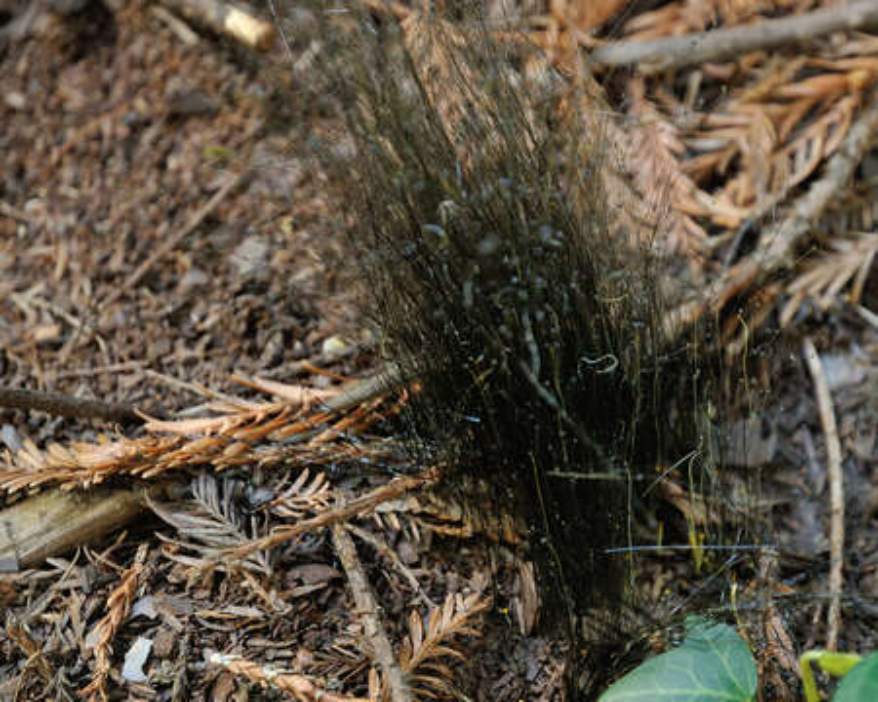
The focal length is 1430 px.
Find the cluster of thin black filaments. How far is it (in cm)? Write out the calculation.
Position in the image: (510, 293)
Opposite edges: (399, 30), (621, 585)
Size in the image = √((621 - 399)² + (585 - 30)²) = 598 px
Real size ≈ 11.6 cm
Distance = focal length · real size / size in the image = 1430 · 11.6 / 598 = 27.7 cm
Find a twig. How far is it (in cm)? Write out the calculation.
Position in the image: (834, 494)
Opposite edges: (806, 338), (834, 650)
Size in the image = √((834 - 806)² + (650 - 338)²) = 313 px
Real size ≈ 6.7 cm
Distance = focal length · real size / size in the image = 1430 · 6.7 / 313 = 30.6 cm
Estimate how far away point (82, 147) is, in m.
0.39
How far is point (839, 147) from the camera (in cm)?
34.8
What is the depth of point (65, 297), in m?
0.36
